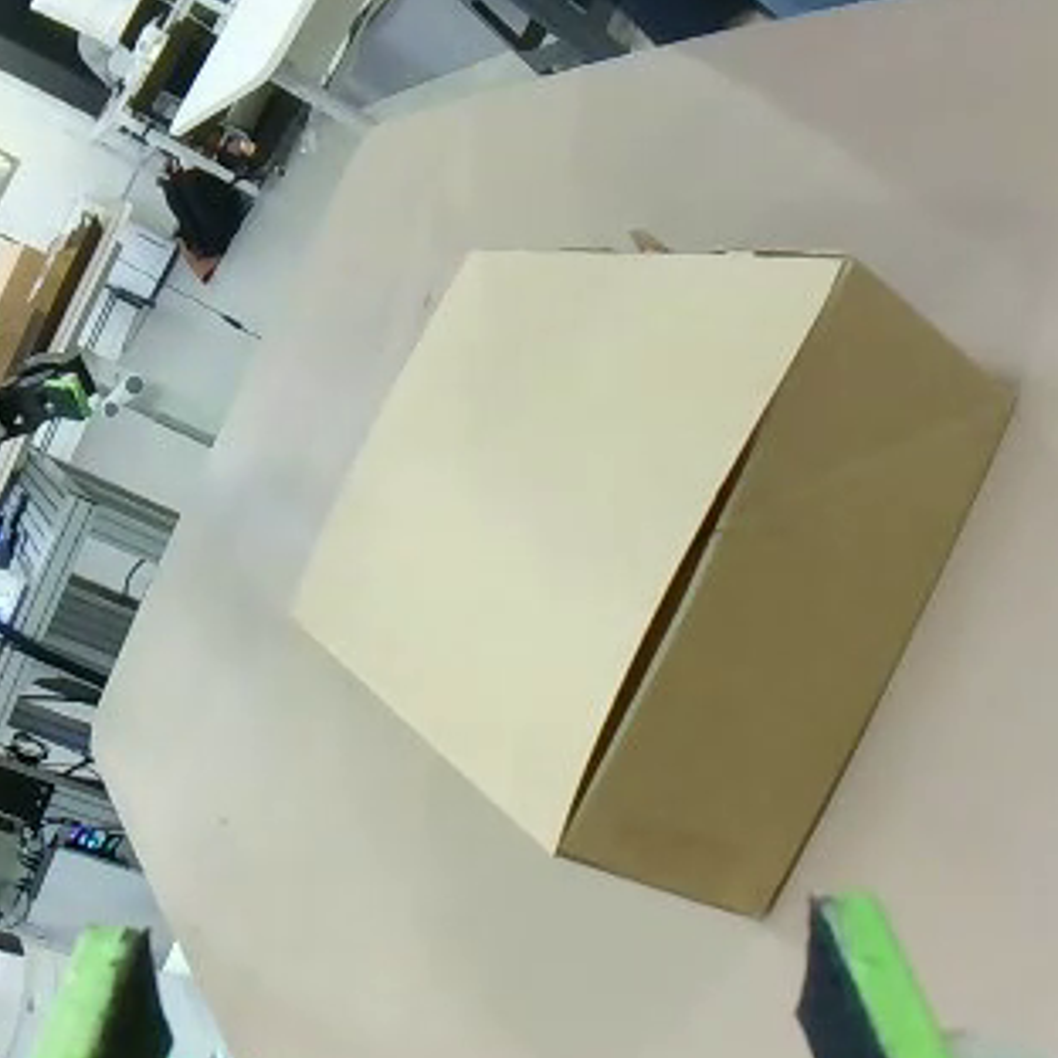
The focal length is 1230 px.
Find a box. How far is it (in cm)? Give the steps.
Pixel: (652, 506)
Endpoints: (503, 808), (779, 256)
Size in pixels = √((779 − 503)² + (808 − 256)²) = 617 px
Physical size ≈ 18.1 cm
Depth = focal length × physical size ÷ size in pixels = 1230 × 18.1 ÷ 617 = 36.1 cm
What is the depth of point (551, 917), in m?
0.451
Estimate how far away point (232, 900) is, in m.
0.689
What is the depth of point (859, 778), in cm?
35.3
